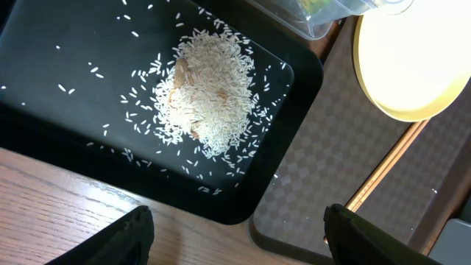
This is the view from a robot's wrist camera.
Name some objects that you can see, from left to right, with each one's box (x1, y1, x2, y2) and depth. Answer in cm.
black tray: [0, 0, 322, 224]; 20.7 cm
white rice pile: [155, 30, 256, 158]; 24.8 cm
brown textured tray: [249, 18, 471, 264]; 30.3 cm
wooden chopstick: [346, 119, 429, 212]; 32.1 cm
yellow bowl: [353, 15, 471, 122]; 31.3 cm

